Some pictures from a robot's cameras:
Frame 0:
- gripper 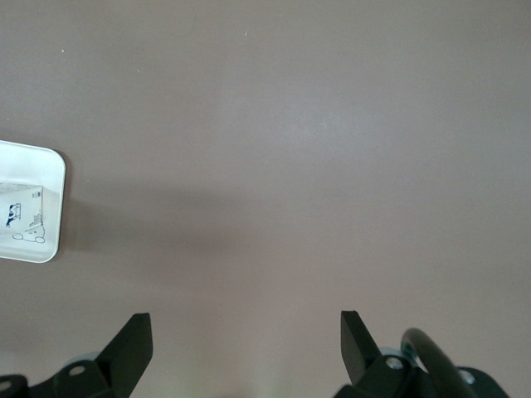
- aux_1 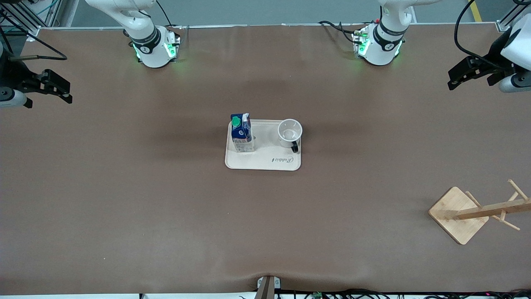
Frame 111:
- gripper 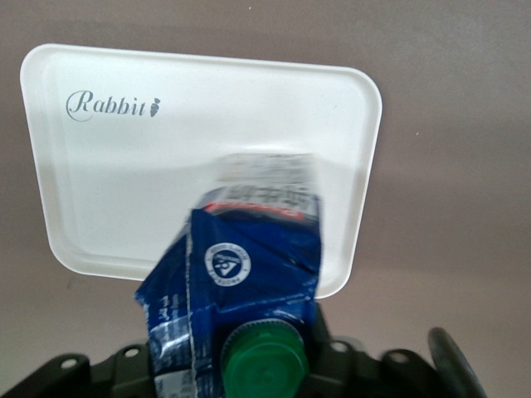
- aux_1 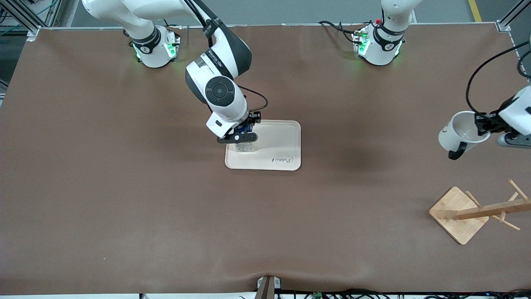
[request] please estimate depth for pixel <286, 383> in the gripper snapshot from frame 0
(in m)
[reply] 0.671 meters
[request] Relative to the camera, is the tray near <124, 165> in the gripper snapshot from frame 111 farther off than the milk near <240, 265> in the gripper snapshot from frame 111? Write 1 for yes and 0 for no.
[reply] 1
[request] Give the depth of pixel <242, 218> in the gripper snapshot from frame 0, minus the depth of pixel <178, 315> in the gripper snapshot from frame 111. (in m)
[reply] 0.507 meters
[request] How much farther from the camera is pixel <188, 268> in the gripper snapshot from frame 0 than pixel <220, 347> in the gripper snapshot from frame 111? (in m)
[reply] 0.518 meters
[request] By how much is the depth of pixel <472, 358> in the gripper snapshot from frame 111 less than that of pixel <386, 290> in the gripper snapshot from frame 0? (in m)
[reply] 0.295 meters
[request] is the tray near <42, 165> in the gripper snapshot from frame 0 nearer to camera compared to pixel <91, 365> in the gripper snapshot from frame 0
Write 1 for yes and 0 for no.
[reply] 0
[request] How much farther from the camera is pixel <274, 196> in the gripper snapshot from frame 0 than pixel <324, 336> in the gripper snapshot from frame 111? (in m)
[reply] 0.492 meters
